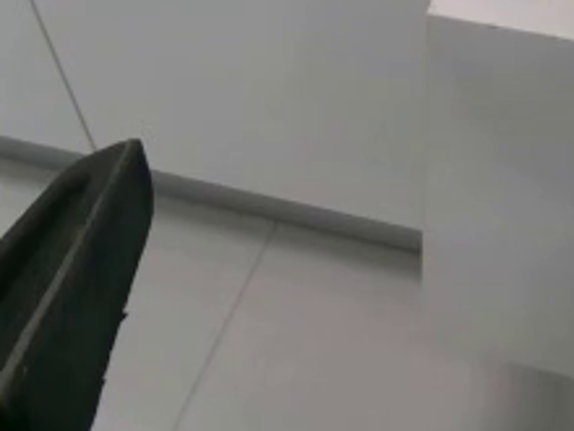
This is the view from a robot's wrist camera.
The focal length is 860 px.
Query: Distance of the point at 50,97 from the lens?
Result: Roughly 0.770 m.
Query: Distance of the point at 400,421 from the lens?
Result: Roughly 0.739 m.
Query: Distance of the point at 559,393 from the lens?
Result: Roughly 0.733 m.
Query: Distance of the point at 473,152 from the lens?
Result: Roughly 0.320 m.
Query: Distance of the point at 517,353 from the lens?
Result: Roughly 0.408 m.
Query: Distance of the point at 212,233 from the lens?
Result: Roughly 0.885 m.
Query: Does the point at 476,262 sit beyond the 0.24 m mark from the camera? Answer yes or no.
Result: Yes.
